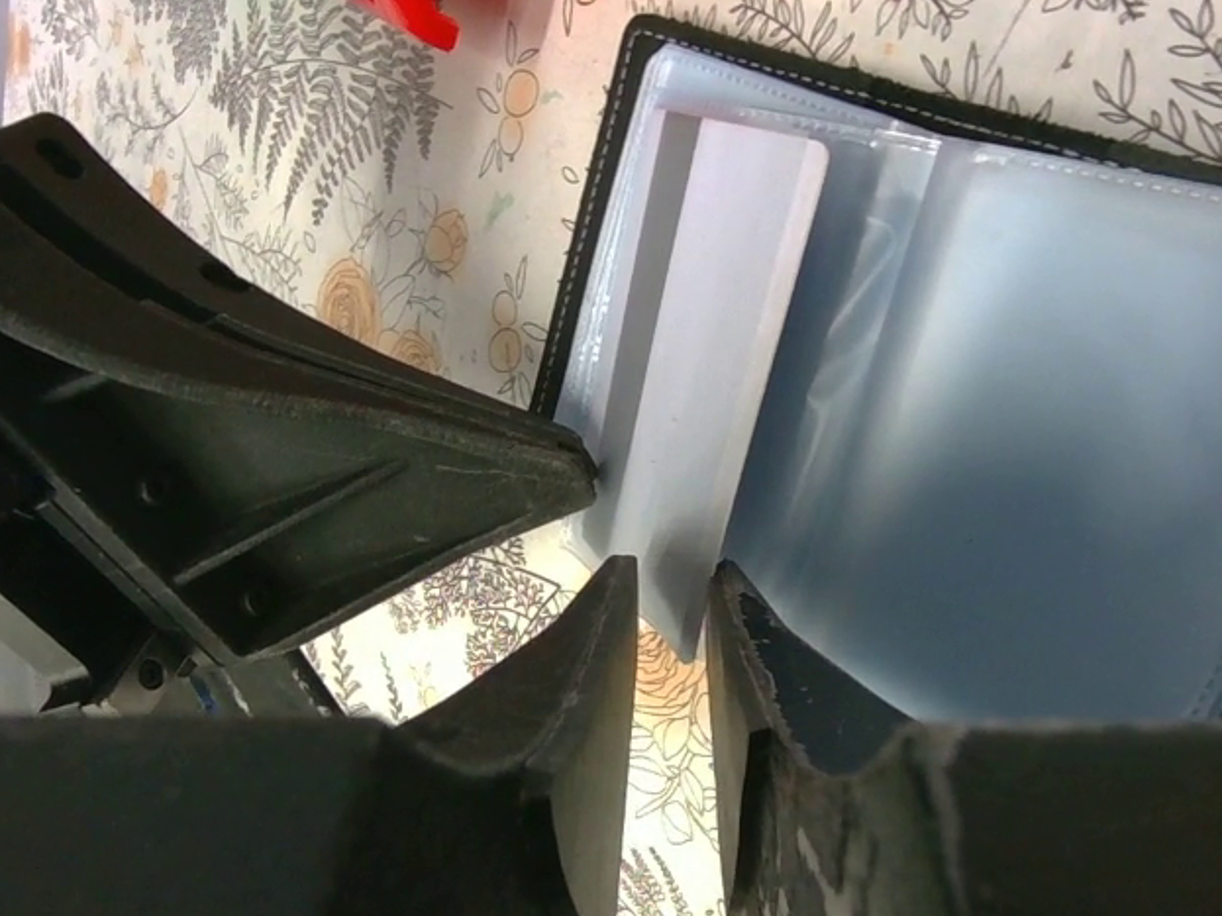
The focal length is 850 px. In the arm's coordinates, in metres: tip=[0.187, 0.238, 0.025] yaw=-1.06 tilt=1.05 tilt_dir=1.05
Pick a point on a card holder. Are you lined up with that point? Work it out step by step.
Card holder: at (1120, 369)
Where the gripper would land if it went straight down: (683, 574)
Gap right in the picture ≈ 0.069 m
Gap up in the picture ≈ 0.033 m
Picture right, in the arm's axes = (cos(yaw), sin(yaw)) = (cos(-1.06), sin(-1.06)) = (0.489, -0.872)
Picture up, in the arm's axes = (-sin(yaw), cos(yaw)) = (0.872, 0.489)
Move = gap right · picture right + gap up · picture up = 0.069 · (0.489, -0.872) + 0.033 · (0.872, 0.489) = (0.063, -0.044) m
Target = tip + move = (0.187, 0.238) + (0.063, -0.044) = (0.250, 0.194) m
Length of the move = √(0.063² + (-0.044)²) = 0.077 m
Lined up (within 0.02 m)? 0.077 ≥ 0.02, so no
